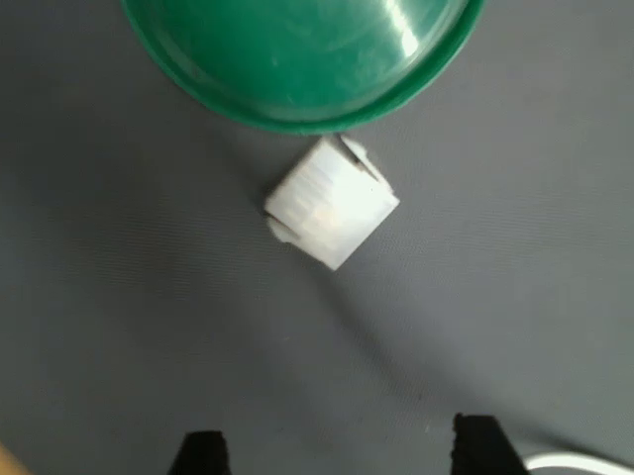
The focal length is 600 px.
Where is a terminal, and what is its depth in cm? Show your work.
Position in the image: (332, 203)
Edge pixels: (290, 244), (369, 161)
Apparent span = √((369 − 290)² + (244 − 161)²) = 115 px
True span ≈ 2.9 cm
Depth = focal length × true span ÷ apparent span = 600 × 2.9 ÷ 115 = 15.1 cm
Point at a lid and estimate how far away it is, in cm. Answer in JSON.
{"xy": [296, 59], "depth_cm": 14.4}
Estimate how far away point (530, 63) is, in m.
0.151
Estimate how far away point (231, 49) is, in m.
0.143
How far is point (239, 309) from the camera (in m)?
0.168
